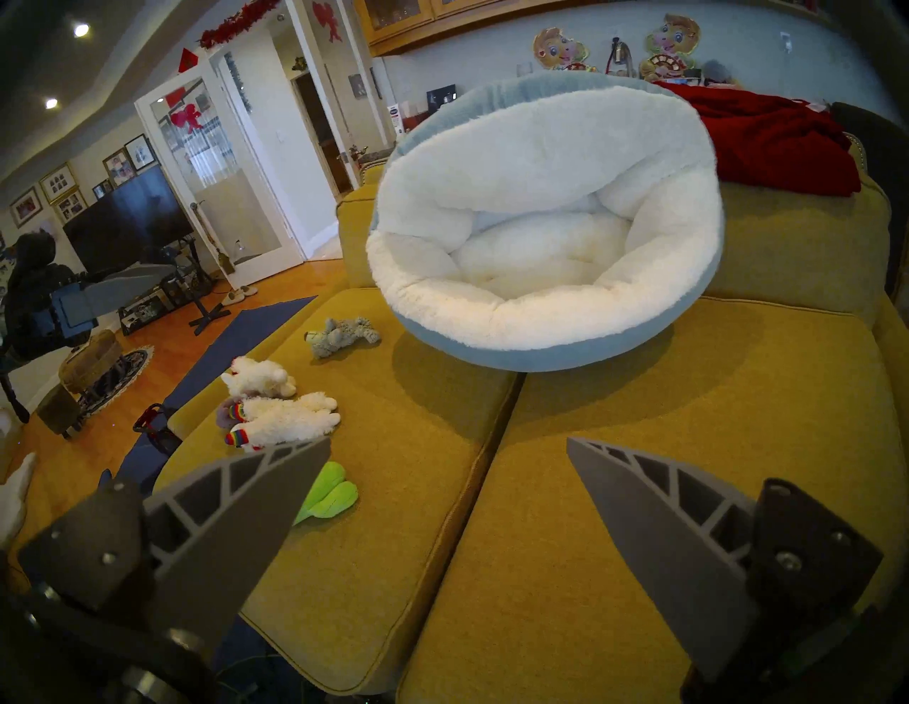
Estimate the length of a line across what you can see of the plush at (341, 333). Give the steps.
Real span: about 12.2 cm
Edge pixels: (309, 342), (371, 325)
Span in pixels = sqrt((371 - 309)^2 + (342 - 325)^2) = 64 px
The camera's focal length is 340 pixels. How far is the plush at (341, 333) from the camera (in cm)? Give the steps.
Depth = focal length * real span / span in pixels = 340 * 12.2 / 64 = 64.8 cm
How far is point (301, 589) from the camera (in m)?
0.361
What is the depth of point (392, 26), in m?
1.509
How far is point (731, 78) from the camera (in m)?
1.243
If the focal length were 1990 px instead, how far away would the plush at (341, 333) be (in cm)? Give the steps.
Depth = focal length * real span / span in pixels = 1990 * 12.2 / 64 = 379.3 cm
